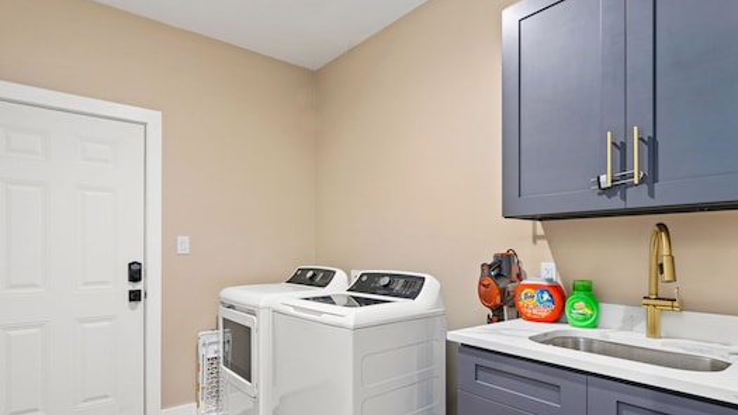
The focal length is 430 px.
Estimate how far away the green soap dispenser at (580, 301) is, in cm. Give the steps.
Edge pixels: (582, 279), (582, 328)
Physical size: about 19.9 cm
Size in pixels = 328 - 279 = 49 px
Distance = focal length * physical size / size in pixels = 430 * 19.9 / 49 = 174.6 cm
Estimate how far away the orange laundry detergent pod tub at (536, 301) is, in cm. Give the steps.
Edge pixels: (513, 300), (565, 300)
Physical size: about 23.0 cm
Size in pixels = 565 - 513 = 52 px
Distance = focal length * physical size / size in pixels = 430 * 23.0 / 52 = 190.2 cm
